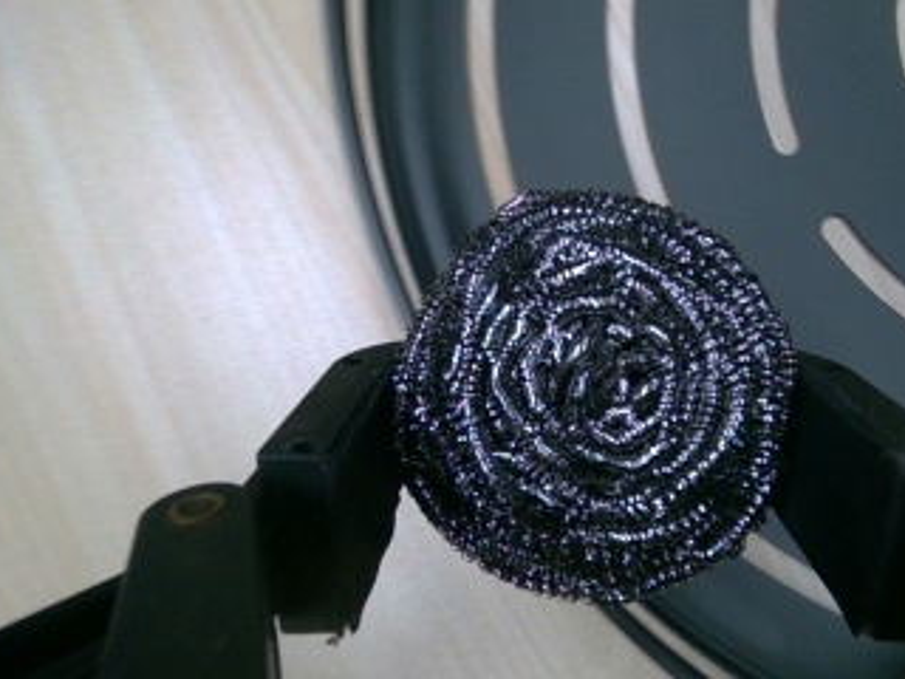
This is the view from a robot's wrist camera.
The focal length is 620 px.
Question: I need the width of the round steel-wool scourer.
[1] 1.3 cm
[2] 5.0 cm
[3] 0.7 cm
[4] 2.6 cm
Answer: 2

